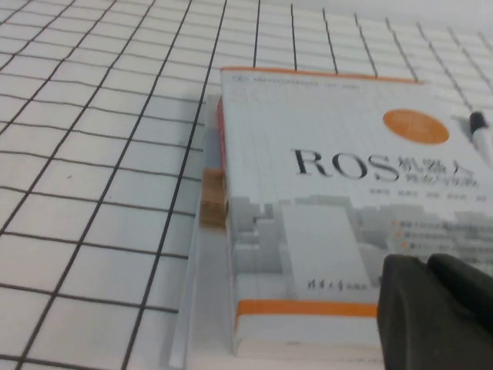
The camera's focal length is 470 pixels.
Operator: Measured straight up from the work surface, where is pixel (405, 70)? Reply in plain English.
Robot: Its height is 0.0 cm.
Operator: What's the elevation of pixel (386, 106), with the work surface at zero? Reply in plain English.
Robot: Its height is 4.5 cm.
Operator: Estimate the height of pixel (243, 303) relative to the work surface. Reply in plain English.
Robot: It's 4.4 cm up.
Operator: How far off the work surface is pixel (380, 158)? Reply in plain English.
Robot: It's 4.4 cm up.
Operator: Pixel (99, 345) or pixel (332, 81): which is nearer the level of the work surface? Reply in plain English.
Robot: It's pixel (99, 345).
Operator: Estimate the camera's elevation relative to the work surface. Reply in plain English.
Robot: It's 21.8 cm up.
